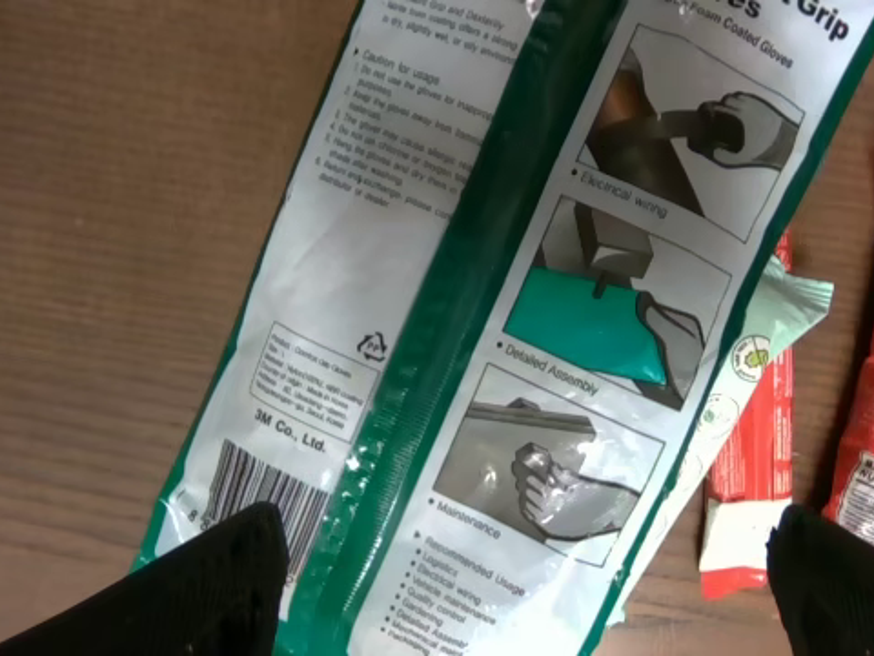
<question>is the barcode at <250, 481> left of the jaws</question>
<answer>Yes</answer>
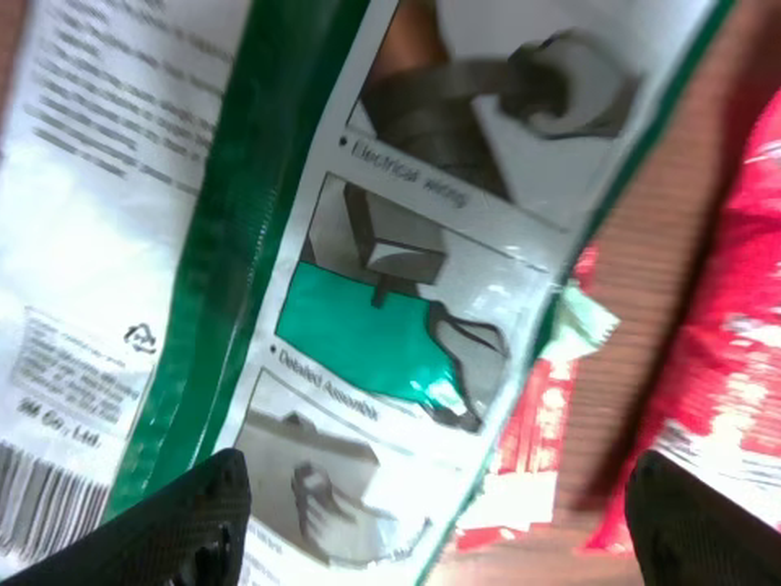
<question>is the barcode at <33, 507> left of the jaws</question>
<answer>Yes</answer>
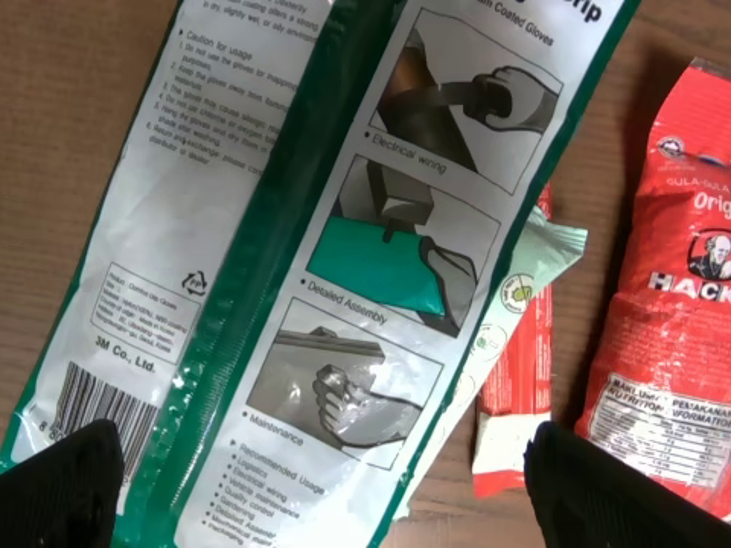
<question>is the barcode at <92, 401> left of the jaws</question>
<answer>Yes</answer>
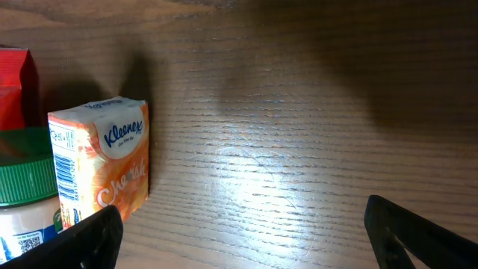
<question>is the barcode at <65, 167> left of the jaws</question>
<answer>Yes</answer>
